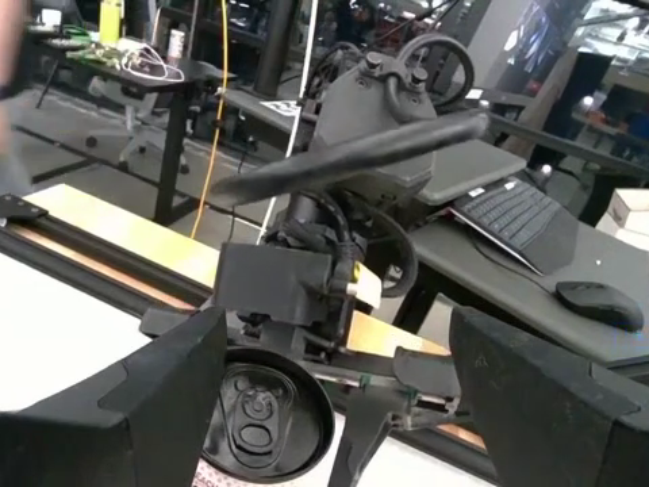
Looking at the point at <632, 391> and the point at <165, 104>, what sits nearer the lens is the point at <632, 391>.
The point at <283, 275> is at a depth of 0.188 metres.
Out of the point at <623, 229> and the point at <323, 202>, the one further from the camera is the point at <623, 229>.
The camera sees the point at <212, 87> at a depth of 2.045 metres.
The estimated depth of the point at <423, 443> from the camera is 0.404 metres.
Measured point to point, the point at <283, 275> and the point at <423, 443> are 0.295 metres apart.
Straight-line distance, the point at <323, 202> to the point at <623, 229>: 2.935 metres.
